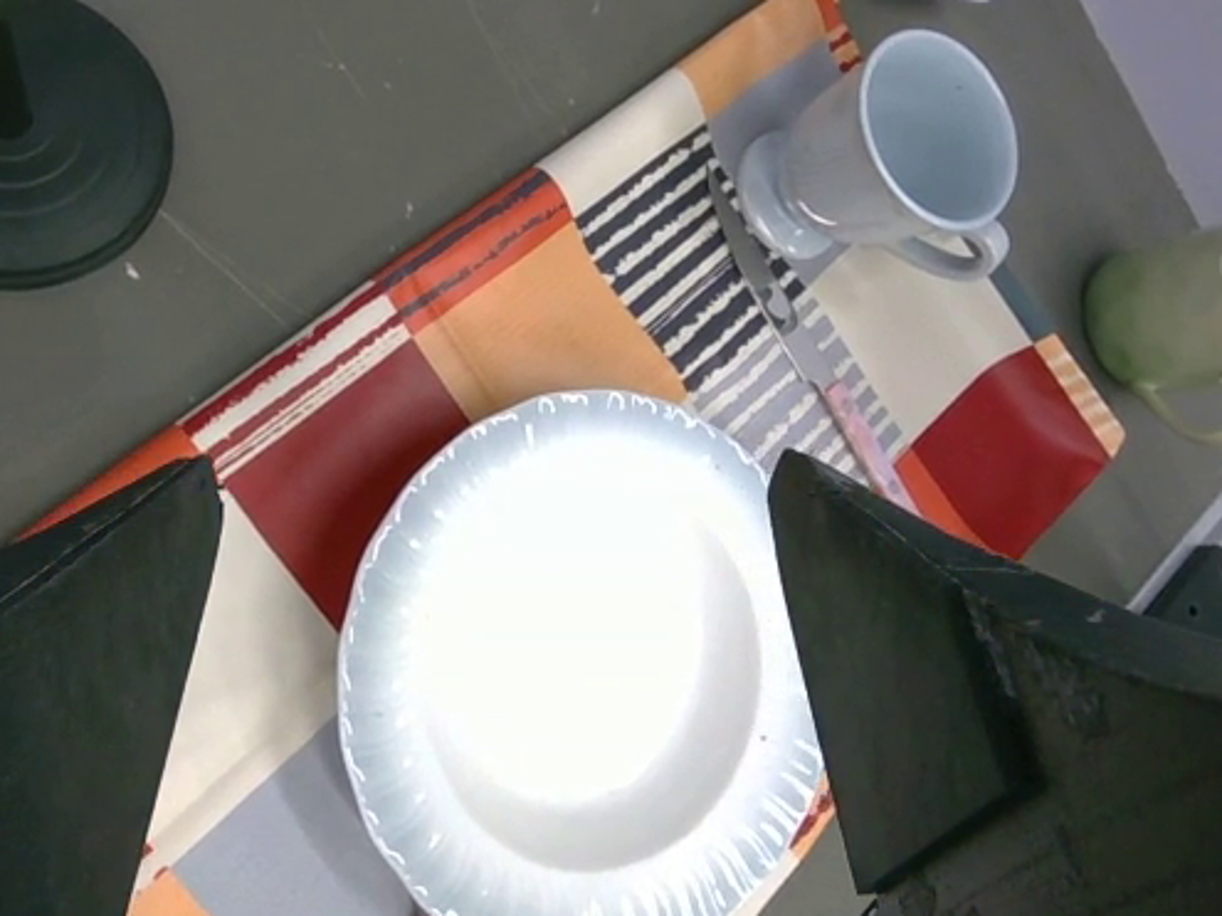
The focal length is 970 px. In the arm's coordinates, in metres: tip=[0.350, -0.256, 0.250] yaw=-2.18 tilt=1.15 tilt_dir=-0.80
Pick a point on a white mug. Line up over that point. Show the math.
White mug: pixel (857, 183)
Spot straight below the gripper: (262, 545)
Offset right in the picture ~ 0.221 m
Offset up in the picture ~ 0.146 m
Picture right, in the arm's axes = (cos(yaw), sin(yaw)) = (cos(-2.18), sin(-2.18)) = (-0.572, -0.820)
Picture up, in the arm's axes = (-sin(yaw), cos(yaw)) = (0.820, -0.572)
Move = offset right * picture right + offset up * picture up = 0.221 * (-0.572, -0.820) + 0.146 * (0.820, -0.572) = (-0.007, -0.265) m
Goal = tip + move = (0.350, -0.256) + (-0.007, -0.265) = (0.343, -0.521) m
Length of the move = sqrt((-0.007)**2 + (-0.265)**2) = 0.265 m
Lined up before moving (within 0.02 m)? 0.265 >= 0.02, so no
